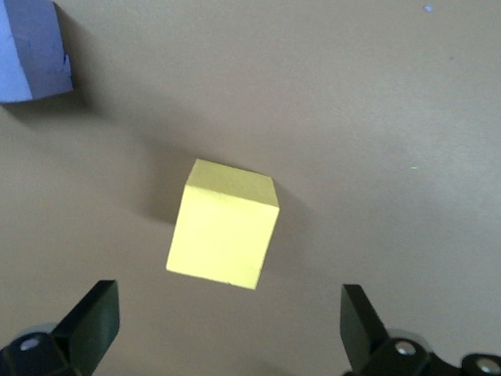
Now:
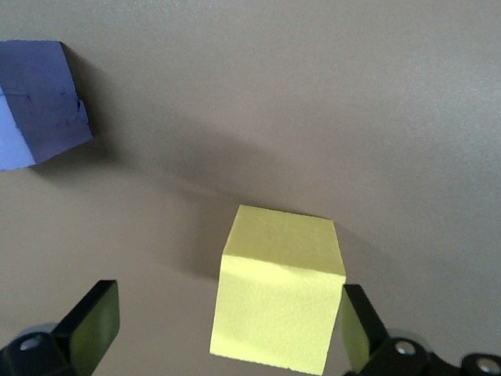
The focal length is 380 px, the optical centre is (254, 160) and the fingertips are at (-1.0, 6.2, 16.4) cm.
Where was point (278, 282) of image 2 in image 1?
[227, 210]
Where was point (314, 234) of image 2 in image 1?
[257, 183]
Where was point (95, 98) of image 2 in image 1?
[79, 55]
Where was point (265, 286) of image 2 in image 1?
[217, 213]
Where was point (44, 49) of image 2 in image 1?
[41, 5]
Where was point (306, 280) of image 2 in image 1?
[249, 209]
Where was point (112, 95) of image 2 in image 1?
[95, 55]
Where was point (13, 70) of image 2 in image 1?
[19, 18]
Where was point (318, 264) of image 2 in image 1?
[259, 199]
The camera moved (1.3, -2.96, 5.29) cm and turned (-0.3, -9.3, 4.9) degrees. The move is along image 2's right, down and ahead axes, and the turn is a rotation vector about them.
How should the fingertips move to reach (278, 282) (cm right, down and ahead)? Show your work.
In image 1: (227, 210)
Lens distortion: small
Without the rotation = (227, 210) rotated by (0.3, 9.3, -4.9) degrees = (293, 208)
Disparity in y = 208 − 282 = -74 px
Pixels from centre = 208 − 160 = 48 px
Depth = (focal length × move down − pixels from centre × move ahead) ÷ disparity = (380 × (-2.96) − 48 × 5.29) ÷ (-74) = (-1124.8 − 253.92) ÷ (-74) = -1378.72 ÷ (-74) = 18.6 cm
Right of the camera = (x − centre x) × depth ÷ focal length = (278 − 254) × 18.6 ÷ 380 = 1.2 cm
Down from the camera = (y − centre y) × depth ÷ focal length = (282 − 160) × 18.6 ÷ 380 = 6.0 cm
Offset = (right, down, depth) − fingertips = (1.2, 6.0, 18.6) − (-1.0, 6.2, 16.4) = (2.2, -0.2, 2.2) cm
Would closing now pinch that exact spot? no
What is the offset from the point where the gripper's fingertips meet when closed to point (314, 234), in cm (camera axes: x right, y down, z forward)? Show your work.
In image 1: (257, 183)
Lens distortion: small
Without the rotation = (257, 183) rotated by (0.3, 9.3, -4.9) degrees = (321, 178)
Disparity in y = 178 − 234 = -56 px
Pixels from centre = 178 − 160 = 18 px
Depth = (focal length × move down − pixels from centre × move ahead) ÷ disparity = (380 × (-2.96) − 18 × 5.29) ÷ (-56) = (-1124.8 − 95.22) ÷ (-56) = -1220.02 ÷ (-56) = 21.8 cm
Right of the camera = (x − centre x) × depth ÷ focal length = (314 − 254) × 21.8 ÷ 380 = 3.4 cm
Down from the camera = (y − centre y) × depth ÷ focal length = (234 − 160) × 21.8 ÷ 380 = 4.2 cm
Offset = (right, down, depth) − fingertips = (3.4, 4.2, 21.8) − (-1.0, 6.2, 16.4) = (4.4, -2.0, 5.4) cm
Would closing now pinch that exact spot? no
